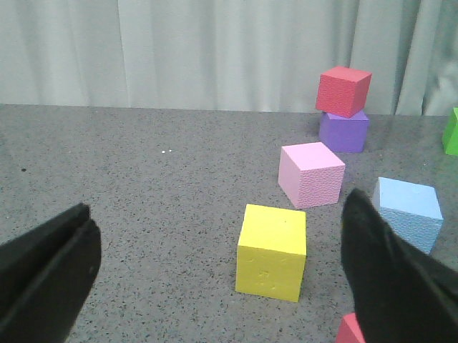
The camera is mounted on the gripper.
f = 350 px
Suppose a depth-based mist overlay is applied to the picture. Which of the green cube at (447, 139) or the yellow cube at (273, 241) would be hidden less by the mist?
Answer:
the yellow cube
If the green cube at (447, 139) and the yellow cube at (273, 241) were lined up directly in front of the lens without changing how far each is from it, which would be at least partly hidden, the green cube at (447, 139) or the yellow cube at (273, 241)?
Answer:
the green cube
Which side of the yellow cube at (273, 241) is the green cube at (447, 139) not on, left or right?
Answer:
left
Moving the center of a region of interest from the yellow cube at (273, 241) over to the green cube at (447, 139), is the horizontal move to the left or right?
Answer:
right
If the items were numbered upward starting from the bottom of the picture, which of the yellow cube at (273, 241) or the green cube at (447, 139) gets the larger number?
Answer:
the green cube
